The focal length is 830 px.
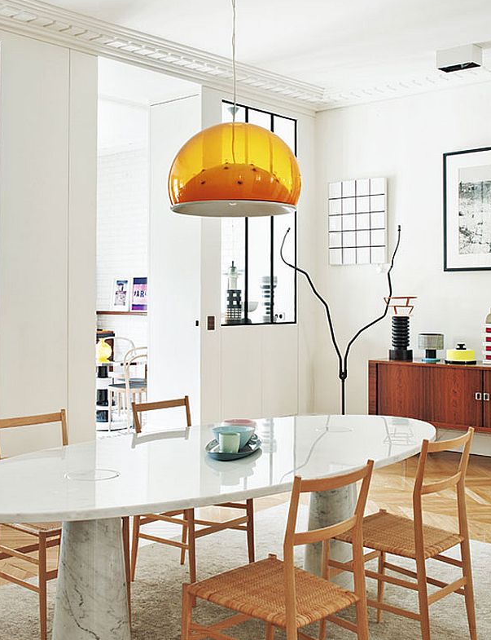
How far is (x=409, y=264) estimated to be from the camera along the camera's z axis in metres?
7.00

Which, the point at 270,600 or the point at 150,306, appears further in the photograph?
the point at 150,306

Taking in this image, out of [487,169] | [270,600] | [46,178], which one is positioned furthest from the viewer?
[487,169]

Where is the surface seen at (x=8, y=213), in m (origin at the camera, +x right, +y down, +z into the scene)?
(-1.49, -0.67, 5.18)

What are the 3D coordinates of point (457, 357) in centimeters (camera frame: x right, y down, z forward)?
(159, 28, 622)

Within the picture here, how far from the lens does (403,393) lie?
646cm

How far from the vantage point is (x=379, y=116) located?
7.18 meters

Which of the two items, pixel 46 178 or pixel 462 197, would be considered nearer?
pixel 46 178

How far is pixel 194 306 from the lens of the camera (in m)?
6.60

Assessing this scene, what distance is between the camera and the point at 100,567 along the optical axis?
8.23 ft

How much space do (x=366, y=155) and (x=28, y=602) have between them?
5015mm

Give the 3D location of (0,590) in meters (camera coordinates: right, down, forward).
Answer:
(-1.06, 1.16, 3.59)

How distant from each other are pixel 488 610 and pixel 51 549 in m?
2.06

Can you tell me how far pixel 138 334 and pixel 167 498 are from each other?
662 cm

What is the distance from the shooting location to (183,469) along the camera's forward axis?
9.23 feet

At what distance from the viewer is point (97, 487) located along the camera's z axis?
2535 millimetres

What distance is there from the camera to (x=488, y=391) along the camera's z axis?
6.01 m

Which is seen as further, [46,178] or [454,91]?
[454,91]

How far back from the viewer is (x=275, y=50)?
598cm

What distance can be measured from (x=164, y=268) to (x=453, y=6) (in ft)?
9.96

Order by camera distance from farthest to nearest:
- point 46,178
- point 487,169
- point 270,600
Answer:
point 487,169, point 46,178, point 270,600

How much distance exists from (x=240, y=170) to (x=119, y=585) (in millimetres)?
1468

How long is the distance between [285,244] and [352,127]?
1209mm
